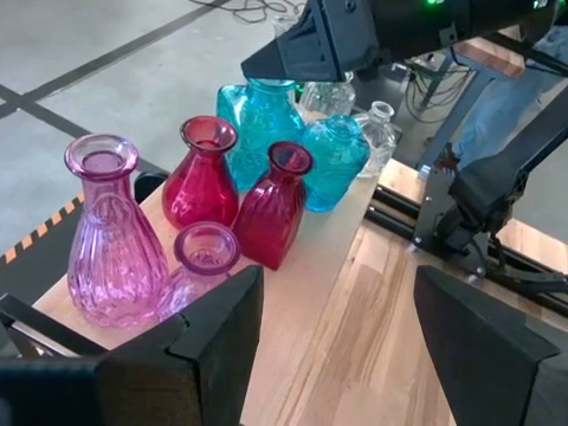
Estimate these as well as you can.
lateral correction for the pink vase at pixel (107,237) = left
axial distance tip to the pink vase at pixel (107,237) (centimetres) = 12
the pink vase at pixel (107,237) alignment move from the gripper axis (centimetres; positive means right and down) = [-13, 4]
